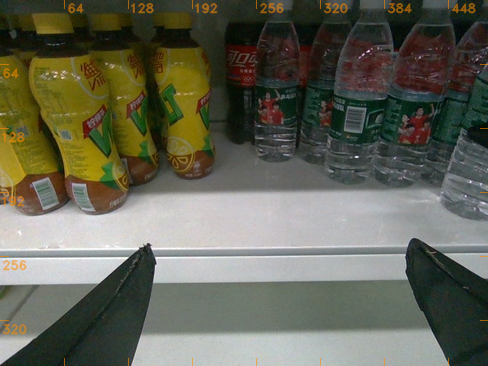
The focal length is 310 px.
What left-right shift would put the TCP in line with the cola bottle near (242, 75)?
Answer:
Left 0.020 m
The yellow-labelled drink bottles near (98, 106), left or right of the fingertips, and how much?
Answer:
Left 0.158 m
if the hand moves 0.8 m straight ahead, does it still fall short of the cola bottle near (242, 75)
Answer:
No
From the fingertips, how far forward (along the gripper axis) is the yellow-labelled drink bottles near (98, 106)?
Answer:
Roughly 0.226 m
